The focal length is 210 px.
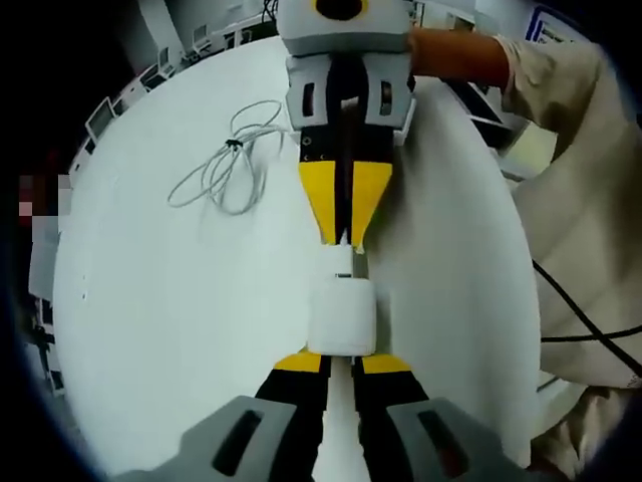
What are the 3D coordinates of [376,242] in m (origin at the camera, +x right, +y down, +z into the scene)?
(0.028, -0.004, 0.149)

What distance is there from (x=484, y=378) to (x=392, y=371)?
10.6 centimetres

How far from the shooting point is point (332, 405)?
116 mm

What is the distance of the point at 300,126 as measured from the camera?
4.58 inches

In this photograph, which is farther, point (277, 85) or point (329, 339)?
point (277, 85)

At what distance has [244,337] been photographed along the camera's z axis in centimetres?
13.2

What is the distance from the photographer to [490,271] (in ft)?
0.45

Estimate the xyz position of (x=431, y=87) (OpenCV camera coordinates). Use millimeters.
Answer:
(134, -227, 213)

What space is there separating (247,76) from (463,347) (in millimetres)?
463

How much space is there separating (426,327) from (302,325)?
0.09m

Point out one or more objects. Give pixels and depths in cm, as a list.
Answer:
- charger adapter (341,316): 10.3 cm
- Type-C plug (343,263): 11.9 cm

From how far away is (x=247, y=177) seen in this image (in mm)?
174

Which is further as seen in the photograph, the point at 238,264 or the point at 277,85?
the point at 277,85

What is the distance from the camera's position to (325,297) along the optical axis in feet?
0.35

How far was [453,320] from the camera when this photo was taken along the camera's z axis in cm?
12.8

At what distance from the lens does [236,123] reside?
0.20m

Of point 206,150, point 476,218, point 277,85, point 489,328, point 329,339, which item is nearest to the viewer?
point 329,339

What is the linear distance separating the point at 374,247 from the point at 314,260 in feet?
0.14
